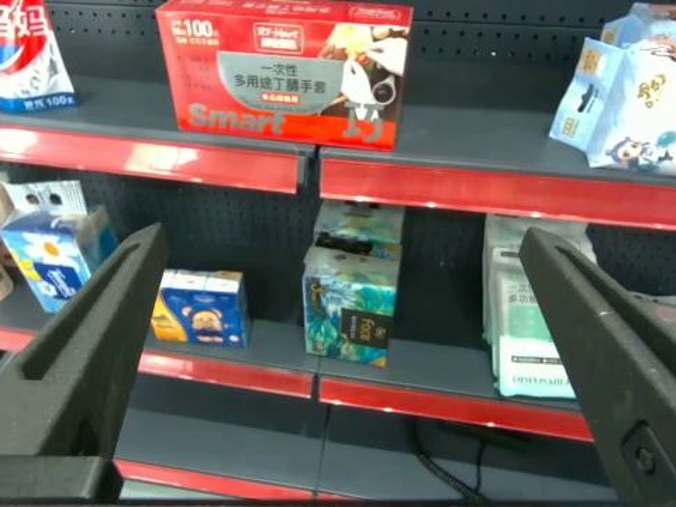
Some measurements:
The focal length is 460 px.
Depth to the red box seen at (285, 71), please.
44.4 centimetres
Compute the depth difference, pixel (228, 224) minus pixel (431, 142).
42.3 centimetres
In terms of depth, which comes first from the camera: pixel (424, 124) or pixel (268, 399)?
Pixel (424, 124)
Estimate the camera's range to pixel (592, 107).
46.9 centimetres
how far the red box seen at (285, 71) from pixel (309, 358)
46.2 centimetres
